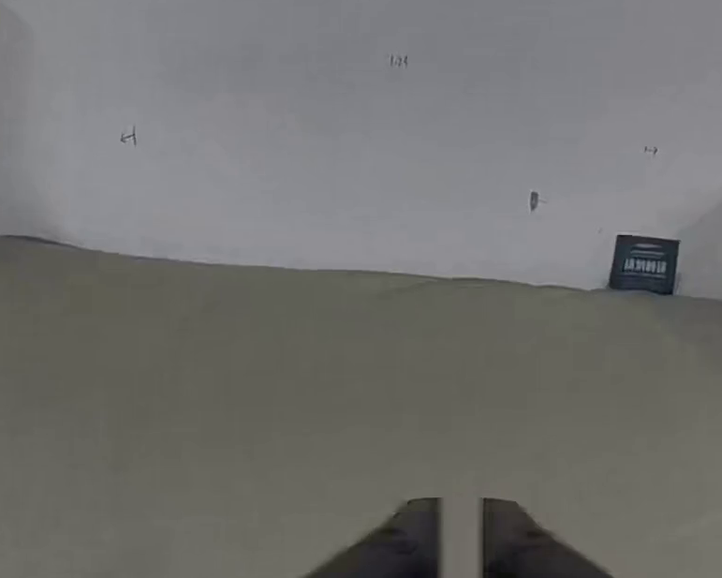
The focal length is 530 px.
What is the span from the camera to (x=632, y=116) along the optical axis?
1.067 m

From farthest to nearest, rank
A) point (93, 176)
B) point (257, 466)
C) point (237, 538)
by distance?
point (93, 176) > point (257, 466) > point (237, 538)

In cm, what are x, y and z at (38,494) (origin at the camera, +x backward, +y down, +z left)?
(-47.3, 20.8, 34.3)

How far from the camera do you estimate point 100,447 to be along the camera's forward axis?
21.88 inches

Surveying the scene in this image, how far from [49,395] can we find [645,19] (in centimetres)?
134.1

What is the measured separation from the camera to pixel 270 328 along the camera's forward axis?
87.9 centimetres

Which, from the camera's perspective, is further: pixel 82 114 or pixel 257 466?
pixel 82 114

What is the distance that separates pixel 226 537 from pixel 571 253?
1.015 m

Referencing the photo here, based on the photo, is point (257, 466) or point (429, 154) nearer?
point (257, 466)

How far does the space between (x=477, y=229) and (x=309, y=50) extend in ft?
1.823

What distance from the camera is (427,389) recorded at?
28.34 inches

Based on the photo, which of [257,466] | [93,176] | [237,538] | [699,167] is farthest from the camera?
[93,176]

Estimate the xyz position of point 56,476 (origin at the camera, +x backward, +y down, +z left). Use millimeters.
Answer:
(-503, 198, 336)

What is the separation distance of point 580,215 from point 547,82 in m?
0.321

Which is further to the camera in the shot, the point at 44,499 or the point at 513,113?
the point at 513,113

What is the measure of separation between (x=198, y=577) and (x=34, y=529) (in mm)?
179

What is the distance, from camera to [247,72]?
1.121m

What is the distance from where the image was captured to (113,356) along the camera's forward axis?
0.754 meters

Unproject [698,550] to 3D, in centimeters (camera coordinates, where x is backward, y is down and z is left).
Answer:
(-41.3, 26.7, -32.1)

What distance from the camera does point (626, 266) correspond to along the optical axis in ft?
3.889

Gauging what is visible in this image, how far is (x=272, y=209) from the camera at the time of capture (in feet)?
4.000

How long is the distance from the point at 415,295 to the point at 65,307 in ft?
2.213

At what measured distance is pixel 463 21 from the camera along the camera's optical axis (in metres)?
1.039
